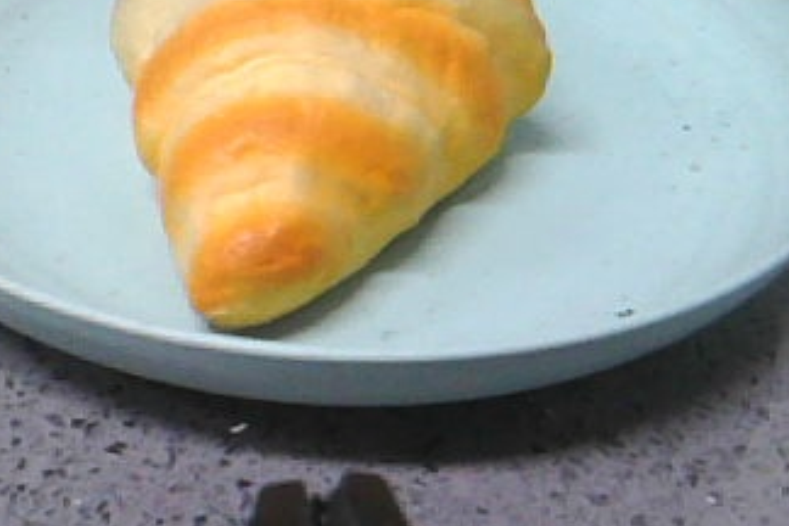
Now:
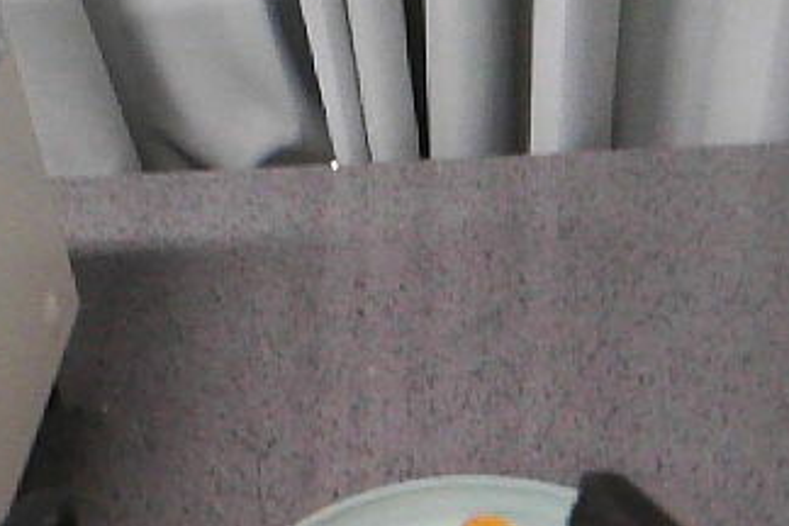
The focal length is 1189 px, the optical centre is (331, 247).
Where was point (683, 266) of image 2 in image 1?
out of view
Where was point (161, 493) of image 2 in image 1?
out of view
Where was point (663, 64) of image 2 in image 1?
out of view
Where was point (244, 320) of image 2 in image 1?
out of view
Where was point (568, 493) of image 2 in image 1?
out of view
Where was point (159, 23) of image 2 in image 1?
out of view
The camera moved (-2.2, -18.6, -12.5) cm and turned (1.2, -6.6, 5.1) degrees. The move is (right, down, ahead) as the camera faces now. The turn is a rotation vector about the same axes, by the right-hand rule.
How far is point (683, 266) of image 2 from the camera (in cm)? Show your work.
Same point in image 1: out of view, so can't triangulate
Estimated depth ≈ 56.5 cm
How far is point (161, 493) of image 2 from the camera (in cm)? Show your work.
Same point in image 1: out of view, so can't triangulate
Estimated depth ≈ 47.9 cm
